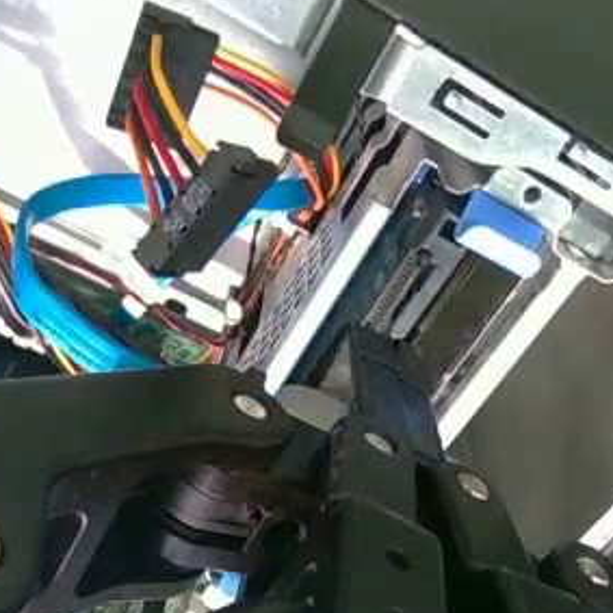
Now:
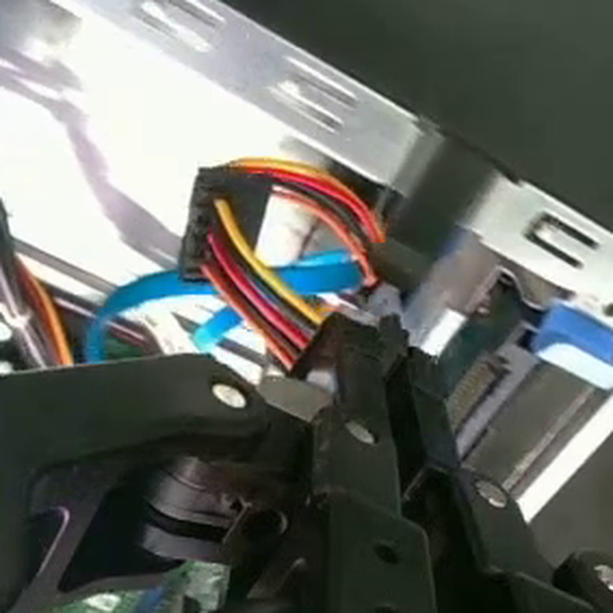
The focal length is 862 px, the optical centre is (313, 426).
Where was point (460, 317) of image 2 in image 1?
[386, 211]
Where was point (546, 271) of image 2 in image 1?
[457, 144]
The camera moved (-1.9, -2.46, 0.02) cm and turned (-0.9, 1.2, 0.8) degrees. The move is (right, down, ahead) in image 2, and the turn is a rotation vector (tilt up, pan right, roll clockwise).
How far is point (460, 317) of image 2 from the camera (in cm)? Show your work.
In image 1: (386, 211)
Lens distortion: small
Corrected for the turn = (386, 211) rotated by (0.9, -1.2, -0.8) degrees = (365, 196)
Parallax in y = 196 - 317 = -121 px
Pixels from centre = 196 - 426 = -230 px
Depth = (focal length * move down - pixels from centre * move ahead) / parallax = (862 * (-2.46) - (-230) * 0.02) / (-121) = (-2120.52 - (-4.6)) / (-121) = -2115.92 / (-121) = 17.5 cm
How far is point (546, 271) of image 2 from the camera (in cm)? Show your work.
In image 1: (457, 144)
Lens distortion: small
Corrected for the turn = (457, 144) rotated by (0.9, -1.2, -0.8) degrees = (435, 128)
Parallax in y = 128 - 271 = -143 px
Pixels from centre = 128 - 426 = -298 px
Depth = (focal length * move down - pixels from centre * move ahead) / parallax = (862 * (-2.46) - (-298) * 0.02) / (-143) = (-2120.52 - (-5.96)) / (-143) = -2114.56 / (-143) = 14.8 cm
